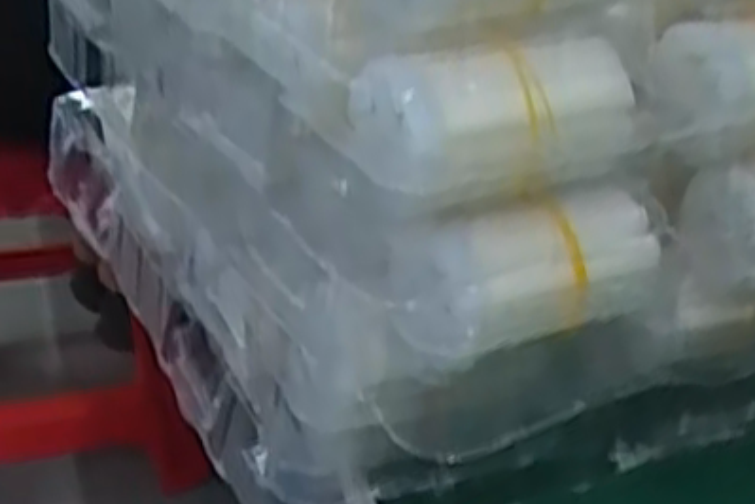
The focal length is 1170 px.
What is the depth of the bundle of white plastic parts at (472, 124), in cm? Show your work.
Endpoints: (347, 140), (635, 106)
Actual size ≈ 7.1 cm
Apparent size = √((635 − 347)² + (140 − 106)²) = 290 px
Depth = focal length × actual size / apparent size = 1170 × 7.1 / 290 = 28.6 cm
